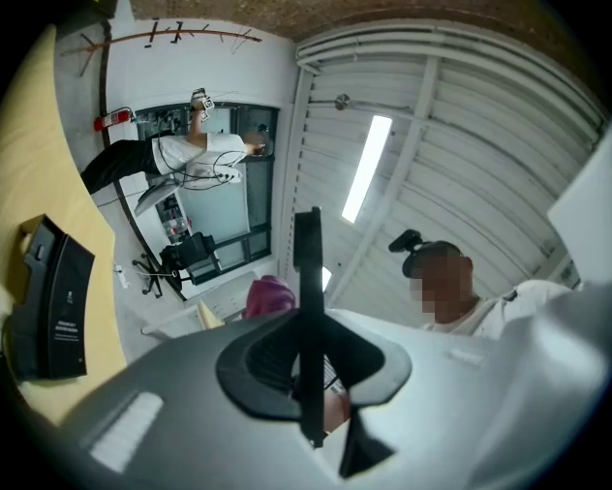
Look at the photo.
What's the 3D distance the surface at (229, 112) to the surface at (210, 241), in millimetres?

2037 millimetres

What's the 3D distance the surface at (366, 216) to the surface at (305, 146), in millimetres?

1616 millimetres

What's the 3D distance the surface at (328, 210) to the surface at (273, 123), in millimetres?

1891 millimetres

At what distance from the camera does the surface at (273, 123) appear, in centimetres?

211.3 centimetres

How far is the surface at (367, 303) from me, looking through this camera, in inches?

95.2 inches

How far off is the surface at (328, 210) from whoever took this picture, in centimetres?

241.1 centimetres

